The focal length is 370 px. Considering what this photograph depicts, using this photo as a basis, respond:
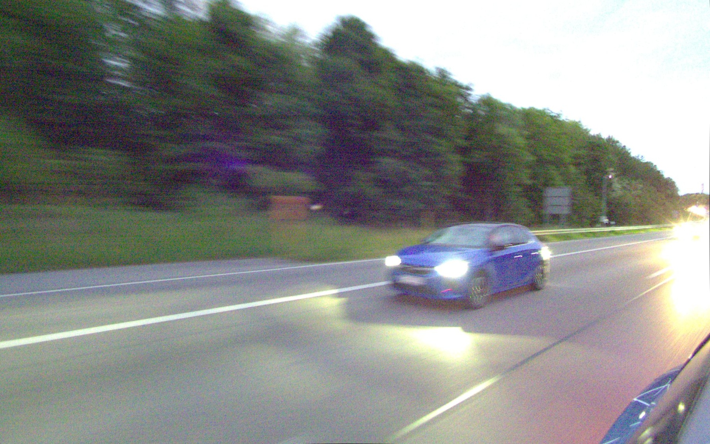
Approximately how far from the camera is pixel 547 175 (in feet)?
147

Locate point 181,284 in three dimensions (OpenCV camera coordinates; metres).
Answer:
(-3.79, 1.43, 8.21)

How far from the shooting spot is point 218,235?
1497 cm

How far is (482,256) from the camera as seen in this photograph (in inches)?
248

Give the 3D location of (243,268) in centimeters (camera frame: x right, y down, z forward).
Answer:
(-313, 143, 1079)

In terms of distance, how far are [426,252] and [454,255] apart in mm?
552

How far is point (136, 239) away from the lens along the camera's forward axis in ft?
40.3

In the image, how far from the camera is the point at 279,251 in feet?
43.4

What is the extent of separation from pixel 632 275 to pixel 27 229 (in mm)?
17544

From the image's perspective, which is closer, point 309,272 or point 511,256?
point 511,256

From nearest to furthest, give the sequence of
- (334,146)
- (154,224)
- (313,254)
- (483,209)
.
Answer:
(313,254)
(154,224)
(334,146)
(483,209)

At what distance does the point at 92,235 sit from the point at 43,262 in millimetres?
1954

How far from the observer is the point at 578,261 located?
1286cm

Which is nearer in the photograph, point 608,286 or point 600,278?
point 608,286

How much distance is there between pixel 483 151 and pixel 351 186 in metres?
17.6

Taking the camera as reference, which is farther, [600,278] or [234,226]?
[234,226]

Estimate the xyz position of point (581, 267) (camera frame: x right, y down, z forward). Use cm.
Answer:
(706, 147, 1122)

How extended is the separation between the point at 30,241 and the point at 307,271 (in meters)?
8.35

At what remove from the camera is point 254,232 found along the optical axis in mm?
15195

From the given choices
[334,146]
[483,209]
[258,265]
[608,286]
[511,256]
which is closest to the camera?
[511,256]

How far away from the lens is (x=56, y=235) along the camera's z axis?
11457 mm

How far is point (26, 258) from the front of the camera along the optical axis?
9.85 m

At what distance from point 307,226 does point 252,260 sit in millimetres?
5212
